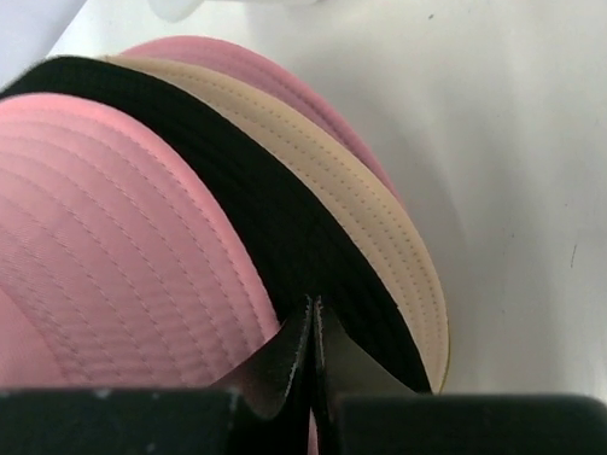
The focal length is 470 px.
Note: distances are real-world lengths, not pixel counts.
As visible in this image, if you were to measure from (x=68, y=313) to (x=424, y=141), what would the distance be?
0.683ft

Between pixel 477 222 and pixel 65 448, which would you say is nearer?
pixel 65 448

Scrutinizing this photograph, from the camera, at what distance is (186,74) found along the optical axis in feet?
0.52

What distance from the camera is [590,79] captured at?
212 millimetres

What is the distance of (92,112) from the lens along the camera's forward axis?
0.479ft

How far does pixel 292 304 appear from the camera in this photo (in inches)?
5.38

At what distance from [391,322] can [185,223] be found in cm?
6.7

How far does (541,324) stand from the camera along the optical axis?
225mm

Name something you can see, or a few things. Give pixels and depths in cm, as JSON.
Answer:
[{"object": "black brim", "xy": [252, 187], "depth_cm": 14.2}]

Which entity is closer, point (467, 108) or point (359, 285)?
point (359, 285)

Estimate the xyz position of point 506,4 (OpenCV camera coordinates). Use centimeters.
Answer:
(10.3, -11.3, 24.0)

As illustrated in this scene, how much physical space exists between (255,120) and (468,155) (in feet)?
0.47

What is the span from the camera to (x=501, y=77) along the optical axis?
0.24m

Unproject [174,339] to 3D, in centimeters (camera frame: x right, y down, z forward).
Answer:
(-3.7, 3.2, 13.2)

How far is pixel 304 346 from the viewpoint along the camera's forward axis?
10.2 cm

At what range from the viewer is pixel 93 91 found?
0.15 meters

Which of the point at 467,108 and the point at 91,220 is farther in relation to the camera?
the point at 467,108

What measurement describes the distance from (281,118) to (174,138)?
0.03 metres
